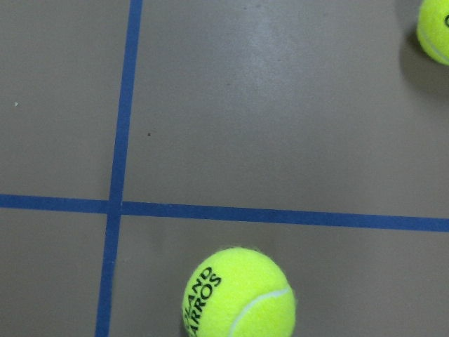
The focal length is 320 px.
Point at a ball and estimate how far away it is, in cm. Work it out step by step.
Position in the image: (239, 295)
Endpoints: (184, 292), (292, 292)
Apparent size = 292 - 184 = 108 px
Actual size: about 6.5 cm
Distance = focal length * actual size / apparent size = 320 * 6.5 / 108 = 19.3 cm
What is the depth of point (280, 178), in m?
0.25
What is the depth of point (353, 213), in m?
0.24
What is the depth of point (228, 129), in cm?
25.1
